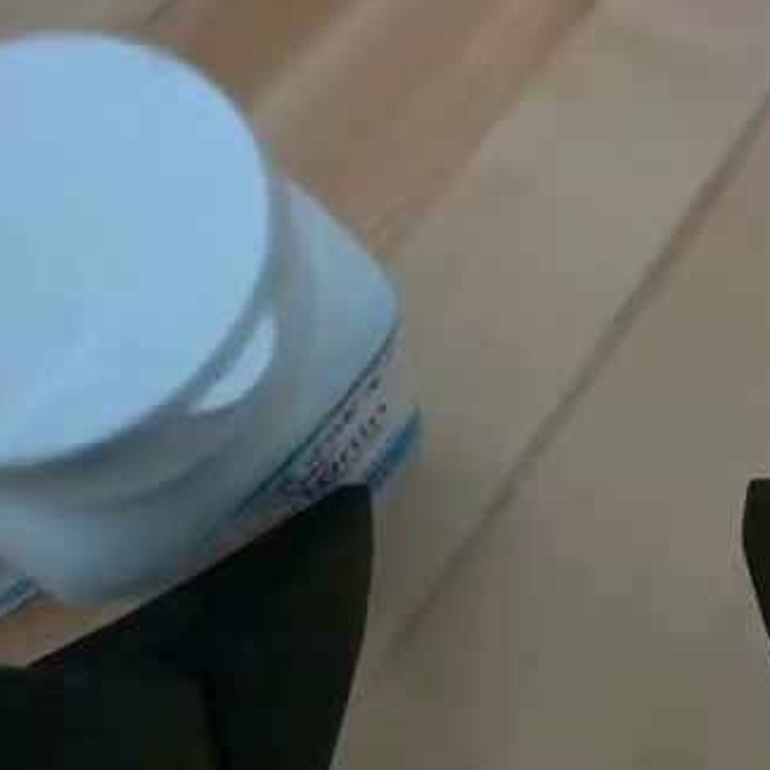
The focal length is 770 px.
> Using clock directions with 12 straight ahead, is the white cap at (24, 245) nearer 9 o'clock or 3 o'clock for someone in front of the camera facing it?
3 o'clock.
> If the camera pans steadily, which direction, right or left, keeps the white bottle at (84, 309) in view the longest?
Left.
> If the gripper needs to retreat from the white cap at (24, 245), does it go left or right from the camera's viewpoint?
Right.
